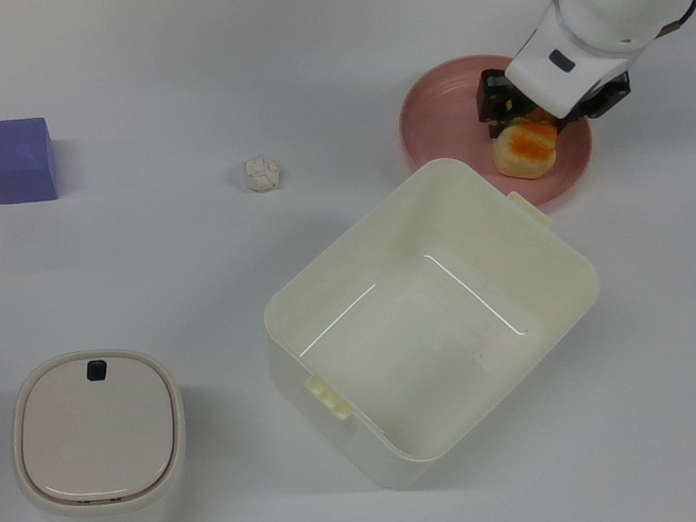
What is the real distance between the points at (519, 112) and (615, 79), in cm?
9.2
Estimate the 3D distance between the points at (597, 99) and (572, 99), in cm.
18.9
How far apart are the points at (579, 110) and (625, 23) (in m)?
0.197
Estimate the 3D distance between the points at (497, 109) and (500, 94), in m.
0.046
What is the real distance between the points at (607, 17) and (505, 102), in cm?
21.8
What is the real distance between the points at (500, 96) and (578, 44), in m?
0.133
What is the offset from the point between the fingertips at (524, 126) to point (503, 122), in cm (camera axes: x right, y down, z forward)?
-3.2, 0.3, -3.6
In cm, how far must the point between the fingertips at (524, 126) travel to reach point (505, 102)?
5.8
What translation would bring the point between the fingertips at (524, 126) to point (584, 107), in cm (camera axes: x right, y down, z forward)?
4.5, -0.9, -4.9
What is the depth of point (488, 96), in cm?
90.0
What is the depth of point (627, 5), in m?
0.709
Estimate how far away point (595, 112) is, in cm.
94.5
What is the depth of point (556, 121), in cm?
99.1
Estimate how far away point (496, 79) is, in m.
0.896
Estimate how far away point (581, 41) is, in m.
0.771
